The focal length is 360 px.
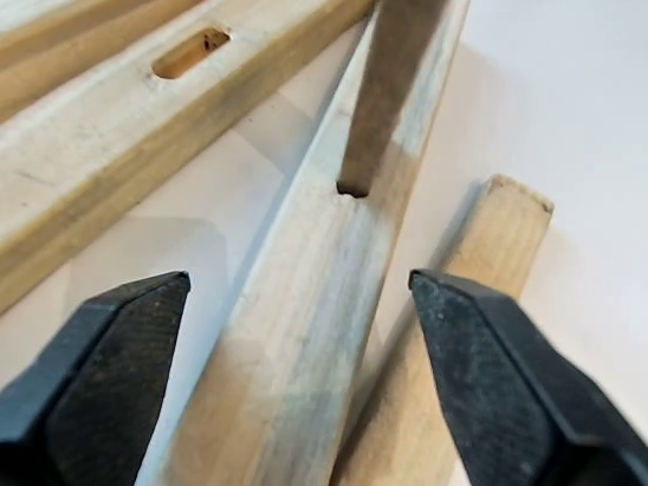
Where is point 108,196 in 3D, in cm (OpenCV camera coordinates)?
(-6.4, -1.4, 10.5)

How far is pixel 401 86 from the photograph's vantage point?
0.072 m

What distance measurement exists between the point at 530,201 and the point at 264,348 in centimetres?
10.4

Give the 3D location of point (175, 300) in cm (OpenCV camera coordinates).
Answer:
(-3.8, 1.5, 9.1)

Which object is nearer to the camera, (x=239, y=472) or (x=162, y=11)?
(x=239, y=472)

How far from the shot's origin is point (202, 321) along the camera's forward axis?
0.362 ft

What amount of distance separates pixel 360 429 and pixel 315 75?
0.140 metres

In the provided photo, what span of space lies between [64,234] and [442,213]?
0.126 meters

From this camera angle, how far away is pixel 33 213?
0.089m

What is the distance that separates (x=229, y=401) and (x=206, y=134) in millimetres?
91

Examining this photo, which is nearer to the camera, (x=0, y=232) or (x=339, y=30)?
(x=0, y=232)

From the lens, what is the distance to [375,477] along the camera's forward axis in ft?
0.290

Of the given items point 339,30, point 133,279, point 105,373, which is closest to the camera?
point 105,373

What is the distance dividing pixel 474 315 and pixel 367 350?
0.053 metres

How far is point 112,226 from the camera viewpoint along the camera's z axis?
0.381ft

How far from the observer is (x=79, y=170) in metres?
0.095

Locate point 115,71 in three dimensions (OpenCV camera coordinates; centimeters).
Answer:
(-6.4, -5.2, 11.1)

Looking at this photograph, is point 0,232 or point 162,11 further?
point 162,11

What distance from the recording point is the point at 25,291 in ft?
0.333

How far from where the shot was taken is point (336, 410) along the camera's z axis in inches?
3.25

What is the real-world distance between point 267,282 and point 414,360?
48mm

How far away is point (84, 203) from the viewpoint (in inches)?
3.88

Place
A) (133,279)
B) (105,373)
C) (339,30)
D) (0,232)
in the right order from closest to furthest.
1. (105,373)
2. (0,232)
3. (133,279)
4. (339,30)
